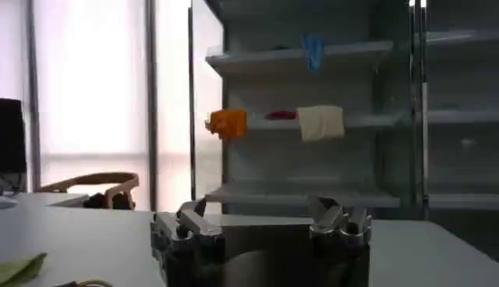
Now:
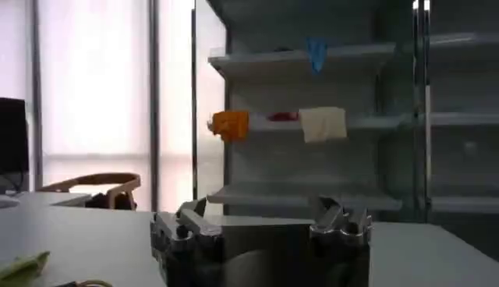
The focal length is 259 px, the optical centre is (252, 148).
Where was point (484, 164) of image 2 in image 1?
[481, 161]
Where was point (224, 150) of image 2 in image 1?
[223, 149]
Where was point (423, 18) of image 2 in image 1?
[420, 16]
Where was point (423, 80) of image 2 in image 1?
[420, 78]
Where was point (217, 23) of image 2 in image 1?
[214, 22]
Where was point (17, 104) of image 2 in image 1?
[13, 105]
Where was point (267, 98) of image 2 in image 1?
[264, 97]
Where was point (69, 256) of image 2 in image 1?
[68, 257]
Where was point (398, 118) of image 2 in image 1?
[395, 116]
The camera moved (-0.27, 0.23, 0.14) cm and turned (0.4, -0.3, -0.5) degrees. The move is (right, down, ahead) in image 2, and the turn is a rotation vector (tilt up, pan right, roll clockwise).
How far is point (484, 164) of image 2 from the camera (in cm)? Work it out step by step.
In image 1: (481, 161)
Lens distortion: small
Corrected for the turn = (481, 161) rotated by (-0.4, 0.3, 0.5) degrees = (483, 165)
Disparity in x = 483 - 484 = -1 px, too small to triangulate
Depth ≈ 130.4 cm
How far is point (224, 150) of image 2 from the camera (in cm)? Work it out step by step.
In image 1: (223, 149)
Lens distortion: small
Corrected for the turn = (223, 149) rotated by (-0.4, 0.3, 0.5) degrees = (224, 151)
Disparity in y = 151 - 150 = 1 px, too small to triangulate
Depth ≈ 166.8 cm
